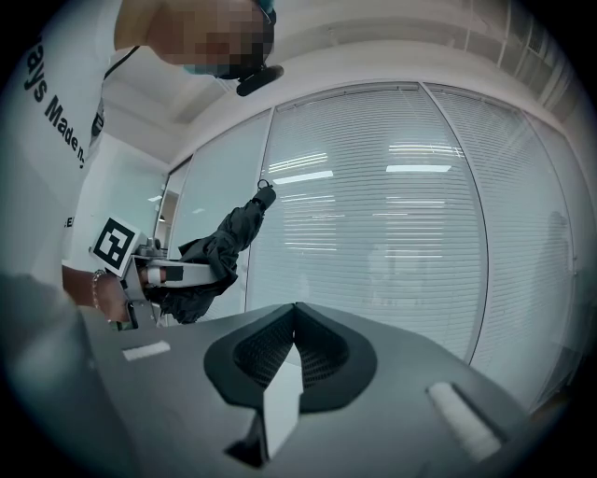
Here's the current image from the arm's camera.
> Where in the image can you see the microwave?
The camera can't see the microwave from here.
> Can you see the umbrella? Answer yes or no.
yes
